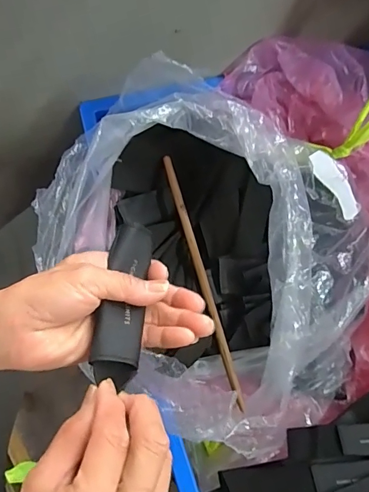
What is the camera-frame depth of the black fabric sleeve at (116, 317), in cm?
29.1
